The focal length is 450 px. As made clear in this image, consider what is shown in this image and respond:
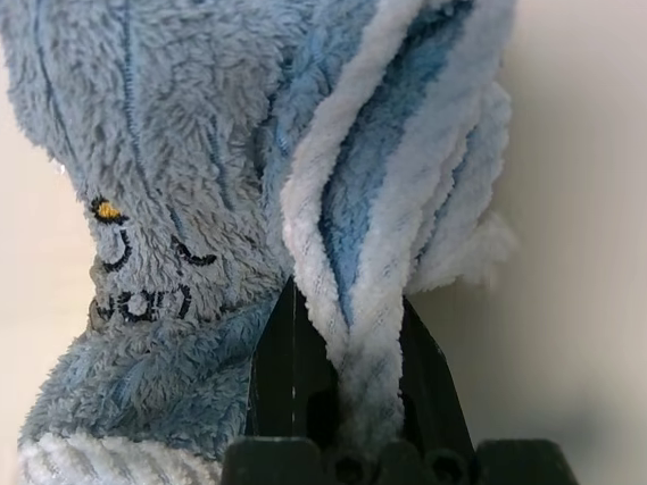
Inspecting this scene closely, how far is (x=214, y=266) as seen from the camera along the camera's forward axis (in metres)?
0.113

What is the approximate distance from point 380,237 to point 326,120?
2.6 cm

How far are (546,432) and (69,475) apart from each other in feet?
0.418

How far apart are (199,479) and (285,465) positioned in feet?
0.155

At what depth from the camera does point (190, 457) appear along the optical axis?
0.321 feet

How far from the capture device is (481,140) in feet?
0.326

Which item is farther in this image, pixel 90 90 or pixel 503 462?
pixel 90 90

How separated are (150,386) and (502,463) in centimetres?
8.1

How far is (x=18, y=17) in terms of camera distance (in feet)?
0.277

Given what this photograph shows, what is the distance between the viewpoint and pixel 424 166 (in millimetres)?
88

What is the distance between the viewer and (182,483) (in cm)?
9.6

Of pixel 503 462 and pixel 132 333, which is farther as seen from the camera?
pixel 132 333

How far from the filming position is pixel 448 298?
0.453 feet

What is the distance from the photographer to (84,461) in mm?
100

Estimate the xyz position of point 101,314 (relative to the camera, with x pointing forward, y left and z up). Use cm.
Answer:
(11.4, 5.8, -1.9)

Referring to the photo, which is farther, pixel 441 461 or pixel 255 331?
pixel 255 331

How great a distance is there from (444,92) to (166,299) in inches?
3.20

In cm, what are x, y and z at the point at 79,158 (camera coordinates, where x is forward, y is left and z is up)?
(9.8, 5.5, 1.9)

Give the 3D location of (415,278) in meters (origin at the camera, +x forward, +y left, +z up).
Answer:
(0.106, -0.022, -0.009)

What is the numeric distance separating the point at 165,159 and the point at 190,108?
0.044 ft

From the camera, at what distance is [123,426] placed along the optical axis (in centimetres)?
10.5
